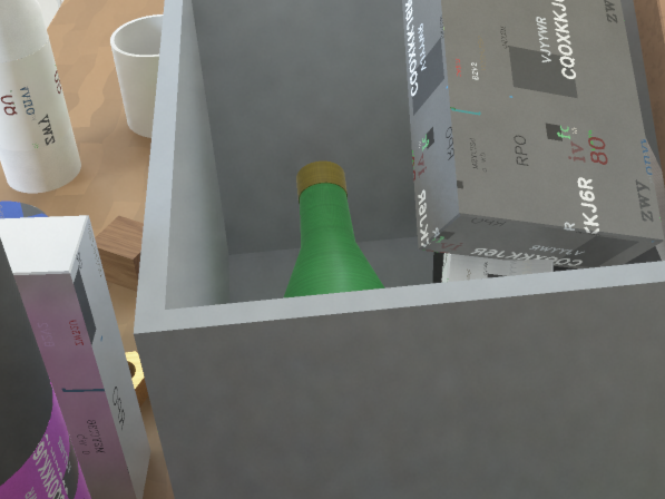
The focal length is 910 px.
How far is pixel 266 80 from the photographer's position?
554mm

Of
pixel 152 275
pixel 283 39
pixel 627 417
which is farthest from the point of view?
pixel 283 39

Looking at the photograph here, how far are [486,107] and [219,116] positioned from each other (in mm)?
238

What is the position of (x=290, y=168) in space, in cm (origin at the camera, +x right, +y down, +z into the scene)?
(-2.8, -5.3, 59.8)

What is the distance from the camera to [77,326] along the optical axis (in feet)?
1.303

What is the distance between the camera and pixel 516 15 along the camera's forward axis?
39.6 cm

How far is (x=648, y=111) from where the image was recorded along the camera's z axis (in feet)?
1.965

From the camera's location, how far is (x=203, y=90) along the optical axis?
54.2 centimetres

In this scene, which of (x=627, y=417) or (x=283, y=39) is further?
(x=283, y=39)

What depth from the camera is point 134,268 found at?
604 mm

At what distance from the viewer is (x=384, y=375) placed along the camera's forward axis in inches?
11.86

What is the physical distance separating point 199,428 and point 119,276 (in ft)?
1.073

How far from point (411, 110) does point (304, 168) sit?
0.520 feet

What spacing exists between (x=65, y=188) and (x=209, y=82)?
0.719ft

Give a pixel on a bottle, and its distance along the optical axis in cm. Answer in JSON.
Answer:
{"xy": [9, 52], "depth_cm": 63.4}

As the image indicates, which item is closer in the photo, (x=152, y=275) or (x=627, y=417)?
(x=152, y=275)

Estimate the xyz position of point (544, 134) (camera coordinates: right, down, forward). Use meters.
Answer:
(0.086, -0.047, 0.376)

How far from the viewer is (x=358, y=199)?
62.0cm
